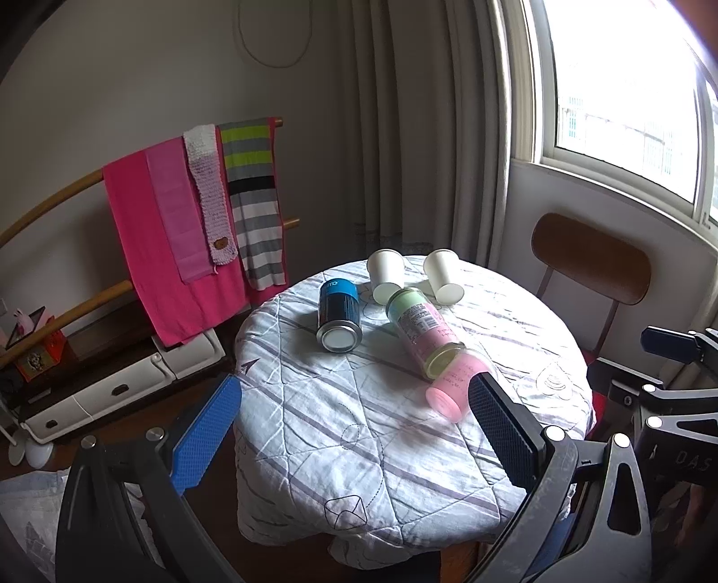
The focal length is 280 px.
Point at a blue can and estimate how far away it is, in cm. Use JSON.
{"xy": [340, 320], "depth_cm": 37.1}
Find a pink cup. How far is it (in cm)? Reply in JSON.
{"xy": [447, 395], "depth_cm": 26.4}
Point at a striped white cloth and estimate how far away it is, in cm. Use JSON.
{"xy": [342, 446], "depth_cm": 27.2}
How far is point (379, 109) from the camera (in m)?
1.022
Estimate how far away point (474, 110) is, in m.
0.711
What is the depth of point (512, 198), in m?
0.842
